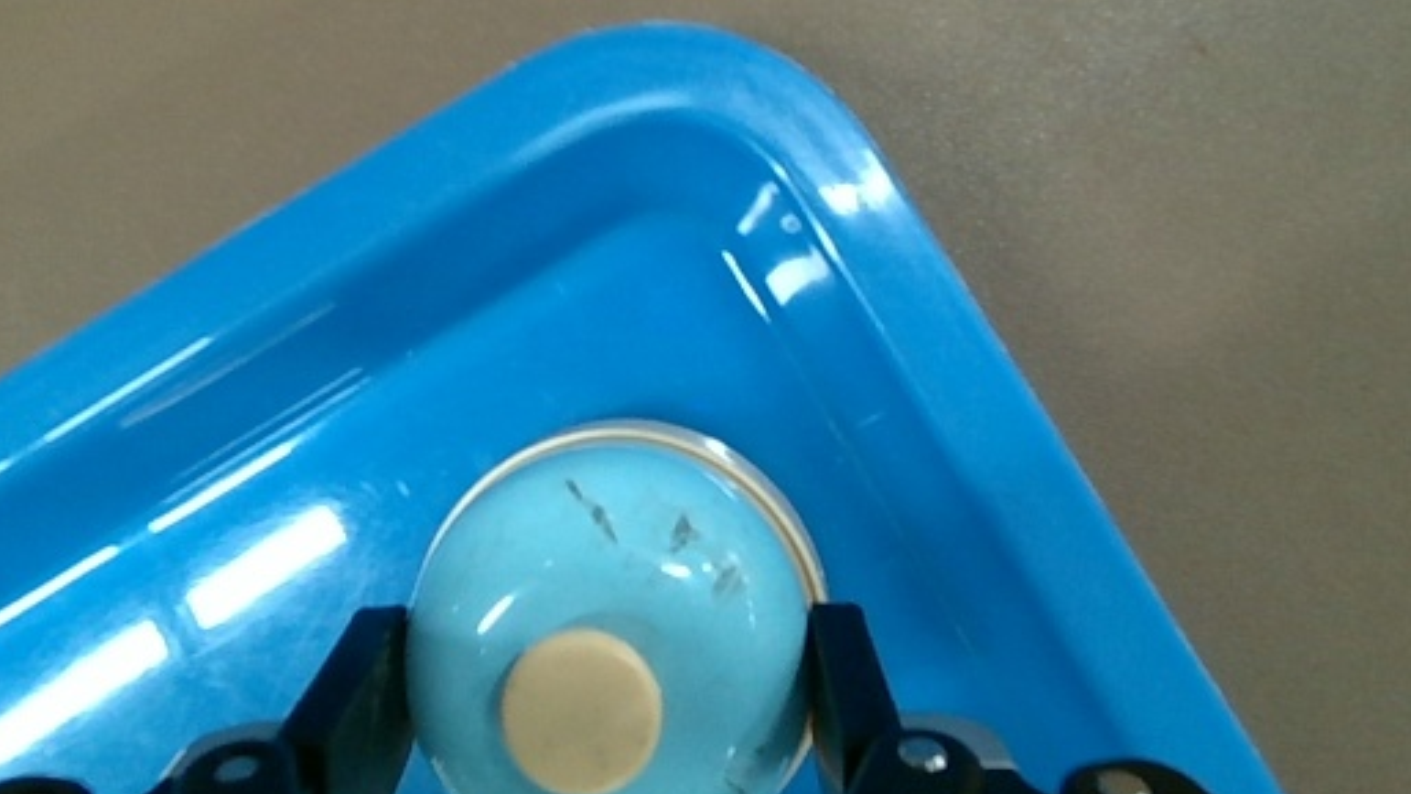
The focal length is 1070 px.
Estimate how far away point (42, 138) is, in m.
0.194
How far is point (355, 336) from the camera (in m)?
0.170
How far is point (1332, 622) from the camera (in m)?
0.172
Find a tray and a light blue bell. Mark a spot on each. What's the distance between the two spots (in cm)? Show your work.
Tray: at (945, 317), depth ≈ 14.9 cm
Light blue bell: at (602, 658), depth ≈ 13.3 cm
Gap across the image ≈ 6.3 cm
Depth gap = 14.9 - 13.3 = 1.6 cm
Straight-line distance = sqrt(gap across the image^2 + depth gap^2) = sqrt(6.3^2 + 1.6^2) = 6.5 cm
